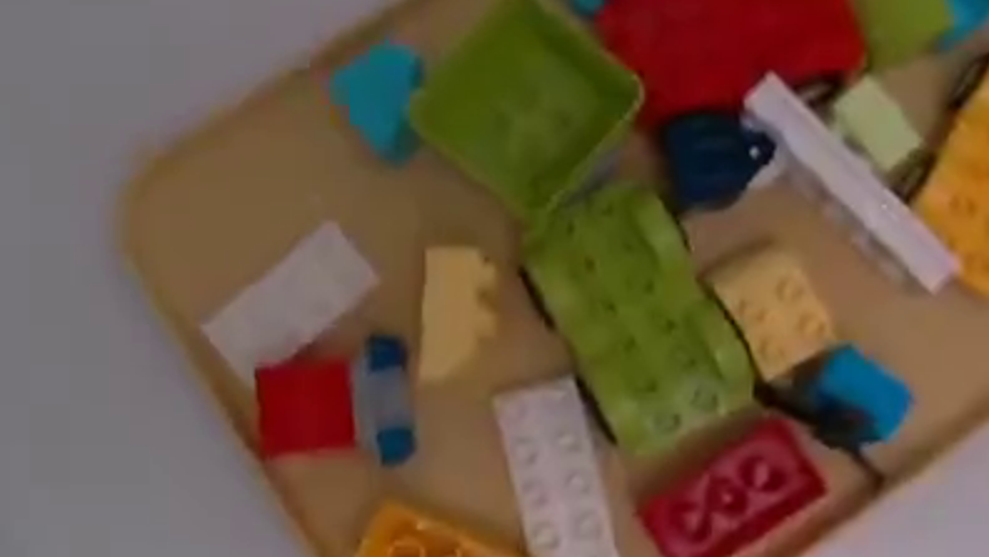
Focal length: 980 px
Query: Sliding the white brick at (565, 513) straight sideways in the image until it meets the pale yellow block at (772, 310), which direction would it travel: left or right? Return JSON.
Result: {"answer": "right"}
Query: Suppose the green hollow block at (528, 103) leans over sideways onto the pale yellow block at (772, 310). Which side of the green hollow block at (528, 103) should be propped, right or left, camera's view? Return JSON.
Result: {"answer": "right"}
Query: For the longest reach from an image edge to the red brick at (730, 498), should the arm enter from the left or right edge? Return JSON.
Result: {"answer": "left"}
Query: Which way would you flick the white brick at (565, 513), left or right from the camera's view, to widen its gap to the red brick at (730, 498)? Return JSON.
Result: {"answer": "left"}
